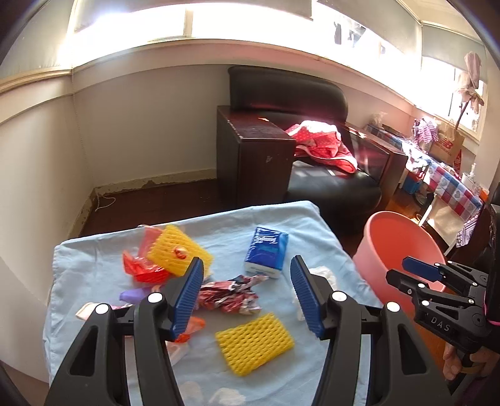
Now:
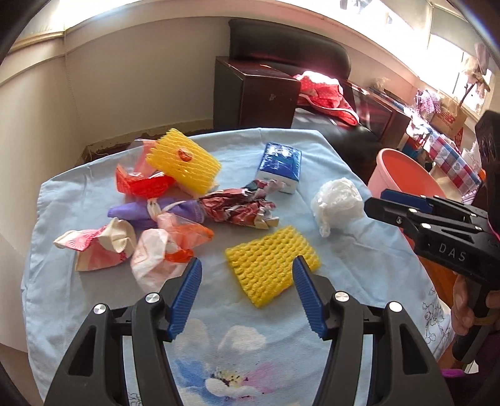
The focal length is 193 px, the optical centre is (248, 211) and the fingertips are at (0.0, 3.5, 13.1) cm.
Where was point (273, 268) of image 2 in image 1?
[252, 350]
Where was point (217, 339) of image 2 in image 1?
[208, 396]
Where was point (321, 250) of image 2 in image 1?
[296, 331]
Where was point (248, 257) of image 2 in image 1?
[234, 340]
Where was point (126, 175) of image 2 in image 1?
[132, 258]
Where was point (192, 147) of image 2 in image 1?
[186, 245]
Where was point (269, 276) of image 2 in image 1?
[248, 356]
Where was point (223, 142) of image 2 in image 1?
[216, 225]
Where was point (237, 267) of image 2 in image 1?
[224, 347]
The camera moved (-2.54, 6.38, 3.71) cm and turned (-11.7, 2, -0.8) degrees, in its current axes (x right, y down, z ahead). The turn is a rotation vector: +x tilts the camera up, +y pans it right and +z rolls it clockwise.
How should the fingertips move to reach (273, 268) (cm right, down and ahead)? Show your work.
Same point in image 1: (252, 350)
Lens distortion: noticeable, but triangulation still works here
Corrected for the turn = (252, 350) rotated by (11.7, -2, 0.8) degrees = (244, 297)
Parallax in x = 244 - 273 = -29 px
Pixels from centre = 244 - 248 = -4 px
Depth = (focal length * move right - pixels from centre * move ahead) / parallax = (193 * (-2.54) - (-4) * 3.71) / (-29) = (-490.22 - (-14.84)) / (-29) = -475.38 / (-29) = 16.4 cm
Right of the camera ≈ 2.2 cm
Down from the camera ≈ 5.0 cm
Offset = (right, down, depth) - fingertips = (2.2, 5.0, 16.4) - (0.0, 3.5, 13.1) = (2.2, 1.5, 3.3) cm
Between the fingers? no
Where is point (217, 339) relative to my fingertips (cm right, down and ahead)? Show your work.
Same point in image 1: (208, 396)
Lens distortion: too large to triangulate
Depth by eye ≈ 13.0 cm
Right of the camera ≈ -2.5 cm
Down from the camera ≈ 10.3 cm
Offset = (right, down, depth) - fingertips = (-2.5, 10.3, 13.0) - (0.0, 3.5, 13.1) = (-2.5, 6.8, -0.1) cm
Between the fingers? no
